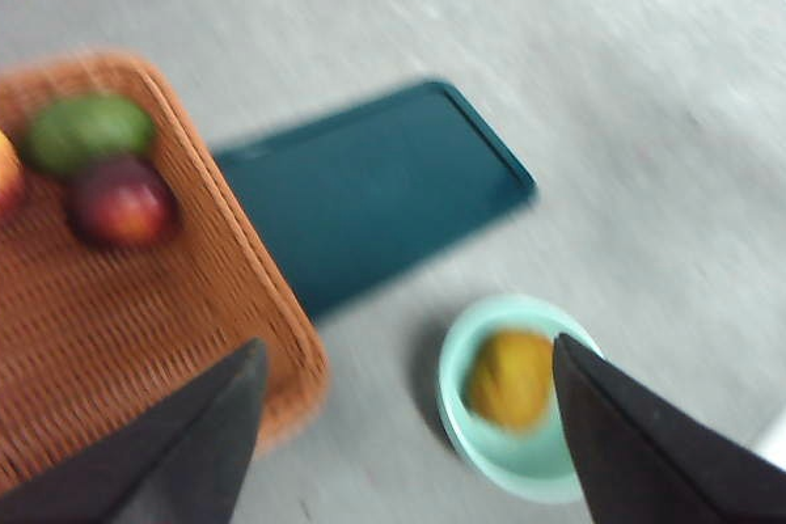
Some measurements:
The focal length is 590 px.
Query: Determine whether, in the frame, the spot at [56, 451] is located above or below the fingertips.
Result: In the frame, the spot at [56, 451] is below the fingertips.
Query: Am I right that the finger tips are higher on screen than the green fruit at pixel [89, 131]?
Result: No.
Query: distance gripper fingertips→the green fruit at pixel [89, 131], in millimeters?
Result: The straight-line distance between the gripper tips and the green fruit at pixel [89, 131] is 341mm.
